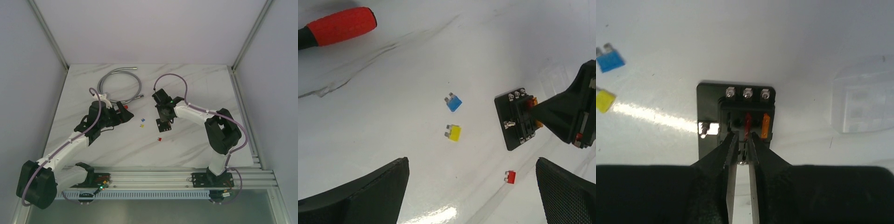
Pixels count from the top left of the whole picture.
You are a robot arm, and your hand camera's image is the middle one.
Measured left/right from the fingertips, the red-handled screwdriver seen at (x=342, y=24) sits 10.7 centimetres to the left.
The approach-axis offset between the TCP and the red-handled screwdriver seen at (x=342, y=24) is 11.5 centimetres.
